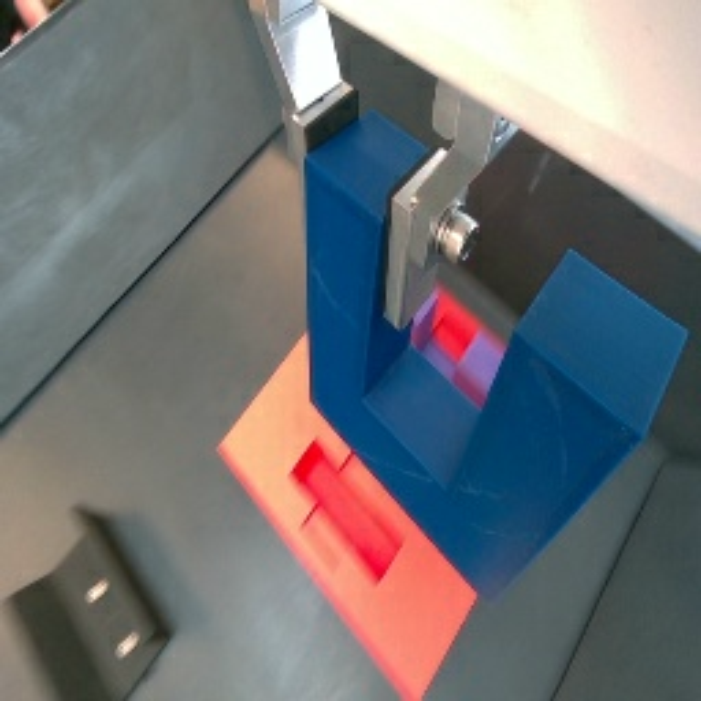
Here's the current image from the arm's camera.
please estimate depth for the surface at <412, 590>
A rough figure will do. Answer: 34 centimetres
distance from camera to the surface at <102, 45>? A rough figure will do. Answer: 48 centimetres
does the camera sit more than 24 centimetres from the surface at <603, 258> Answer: yep
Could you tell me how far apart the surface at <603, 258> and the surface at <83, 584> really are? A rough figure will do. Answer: 53 centimetres
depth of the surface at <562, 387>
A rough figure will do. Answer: 9 centimetres
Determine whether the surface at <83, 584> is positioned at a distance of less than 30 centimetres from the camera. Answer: nope
